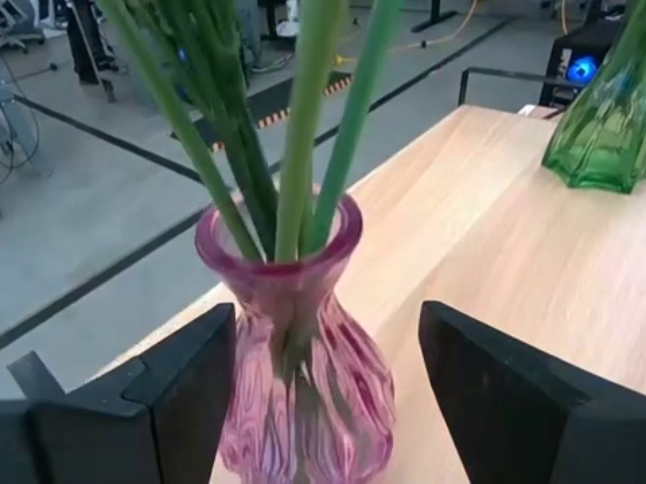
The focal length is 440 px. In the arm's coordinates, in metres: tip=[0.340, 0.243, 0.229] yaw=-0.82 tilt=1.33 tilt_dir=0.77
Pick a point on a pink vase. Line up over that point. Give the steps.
Pink vase: at (308, 424)
Spot straight below the gripper: (332, 322)
Gap right in the image ≈ -0.008 m
Gap up in the image ≈ -0.013 m
Image right, in the arm's axes = (cos(yaw), sin(yaw)) = (cos(-0.82), sin(-0.82)) = (0.682, -0.731)
Image up, in the arm's axes = (-sin(yaw), cos(yaw)) = (0.731, 0.682)
Move = gap right · image right + gap up · image up = -0.008 · (0.682, -0.731) + (-0.013) · (0.731, 0.682) = (-0.015, -0.003) m
Target = tip + move = (0.340, 0.243) + (-0.015, -0.003) = (0.325, 0.240) m
Length of the move = √((-0.015)² + (-0.003)²) = 0.015 m
Already lined up (within 0.02 m)? 0.015 < 0.02, so yes
